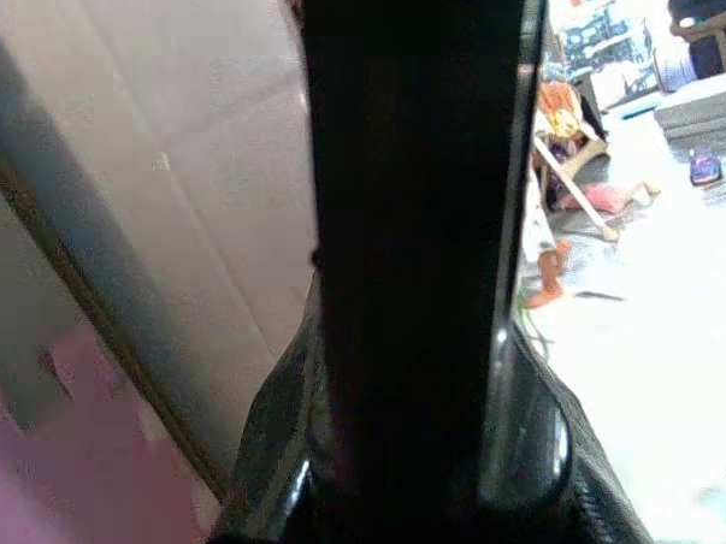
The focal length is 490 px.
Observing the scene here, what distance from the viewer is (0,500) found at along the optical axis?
0.377 m

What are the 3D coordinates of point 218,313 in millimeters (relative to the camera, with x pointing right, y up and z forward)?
(-174, -49, 590)

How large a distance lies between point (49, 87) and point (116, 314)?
0.274 metres

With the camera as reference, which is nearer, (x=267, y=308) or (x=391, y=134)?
(x=391, y=134)

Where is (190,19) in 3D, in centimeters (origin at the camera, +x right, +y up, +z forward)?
(-16.3, 23.8, 45.8)

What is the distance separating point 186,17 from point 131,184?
19.4cm

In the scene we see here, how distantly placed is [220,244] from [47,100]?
24.2 cm

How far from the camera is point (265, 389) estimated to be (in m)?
0.071

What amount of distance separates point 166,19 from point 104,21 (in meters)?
0.070

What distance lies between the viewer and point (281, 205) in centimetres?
50.9

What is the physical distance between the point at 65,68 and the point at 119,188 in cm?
13.2

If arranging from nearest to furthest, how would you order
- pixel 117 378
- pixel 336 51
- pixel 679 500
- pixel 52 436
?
1. pixel 336 51
2. pixel 52 436
3. pixel 117 378
4. pixel 679 500

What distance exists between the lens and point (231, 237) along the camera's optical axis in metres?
0.543

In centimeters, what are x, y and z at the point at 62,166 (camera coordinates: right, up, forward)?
(-34.6, 12.1, 56.1)

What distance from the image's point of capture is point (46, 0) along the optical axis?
0.486 metres

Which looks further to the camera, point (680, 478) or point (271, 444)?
point (680, 478)

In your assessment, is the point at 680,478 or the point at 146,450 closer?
the point at 146,450

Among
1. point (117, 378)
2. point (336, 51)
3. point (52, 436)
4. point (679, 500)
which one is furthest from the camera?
point (679, 500)

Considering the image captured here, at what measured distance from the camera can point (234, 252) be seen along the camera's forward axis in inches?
21.64

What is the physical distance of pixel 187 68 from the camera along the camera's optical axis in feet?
1.569

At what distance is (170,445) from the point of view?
529 millimetres

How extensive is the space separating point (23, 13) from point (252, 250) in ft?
1.079

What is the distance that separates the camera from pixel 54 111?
0.535 meters
